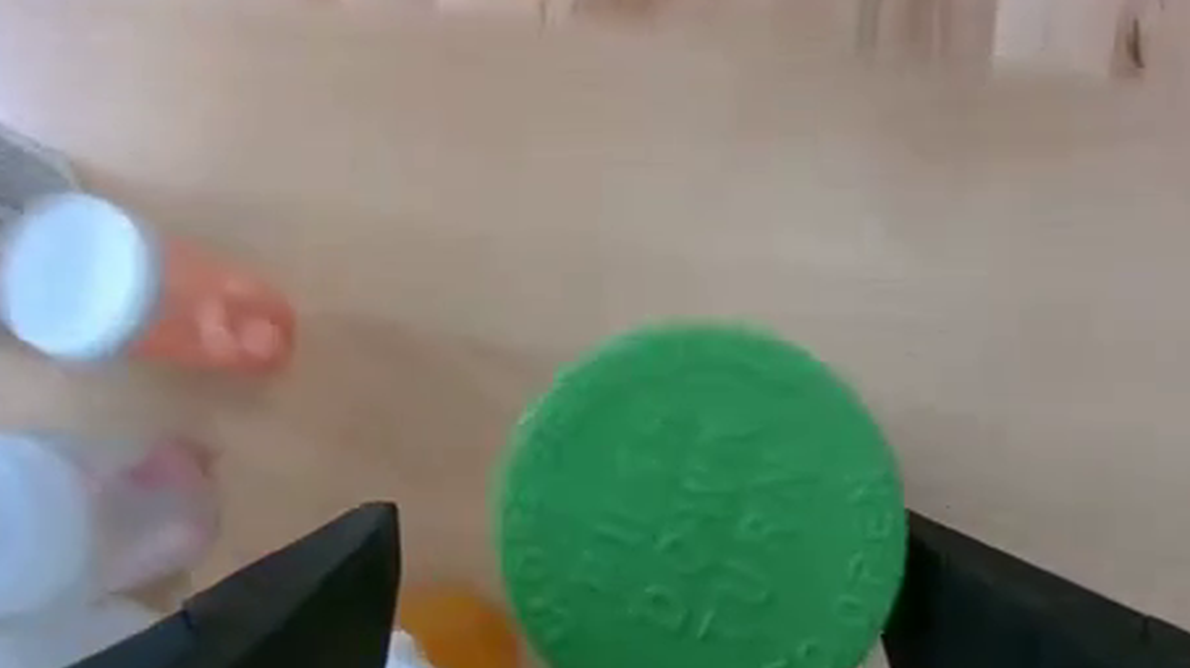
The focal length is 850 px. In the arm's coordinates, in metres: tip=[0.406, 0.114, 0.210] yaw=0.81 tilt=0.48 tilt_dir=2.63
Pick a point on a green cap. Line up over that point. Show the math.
Green cap: at (701, 564)
Spot straight below the gripper: (652, 547)
Error right in the image ≈ 0.006 m
Error up in the image ≈ 0.000 m
Image right, in the arm's axes = (cos(yaw), sin(yaw)) = (cos(0.81), sin(0.81)) = (0.689, 0.724)
Image up, in the arm's axes = (-sin(yaw), cos(yaw)) = (-0.724, 0.689)
Move = error right × image right + error up × image up = 0.006 × (0.689, 0.724) + 0.000 × (-0.724, 0.689) = (0.004, 0.004) m
New position = tip + move = (0.406, 0.114) + (0.004, 0.004) = (0.410, 0.118) m
Length of the move = √(0.004² + 0.004²) = 0.006 m
Already lined up (within 0.02 m)? 0.006 < 0.02, so yes
